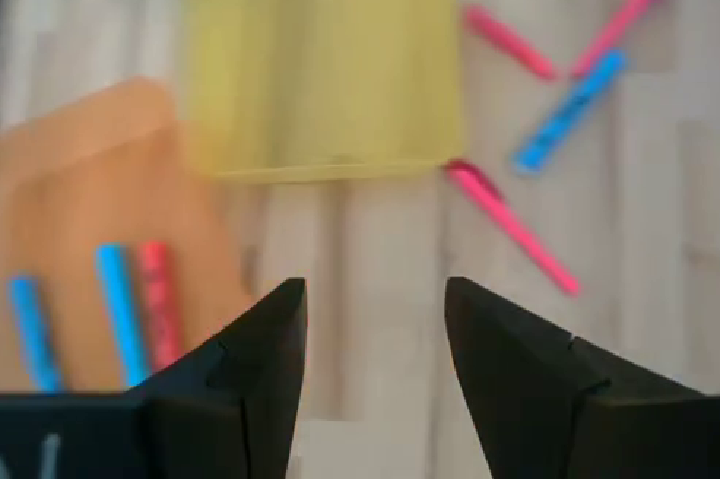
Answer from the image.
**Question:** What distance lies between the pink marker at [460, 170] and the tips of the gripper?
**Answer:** 277 mm from the fingertips.

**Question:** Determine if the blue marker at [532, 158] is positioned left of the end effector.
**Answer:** no

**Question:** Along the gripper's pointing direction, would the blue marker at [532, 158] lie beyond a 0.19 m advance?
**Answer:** yes

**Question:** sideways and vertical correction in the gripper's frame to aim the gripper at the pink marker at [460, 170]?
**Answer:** Go 85 mm to the right and 33 mm down.

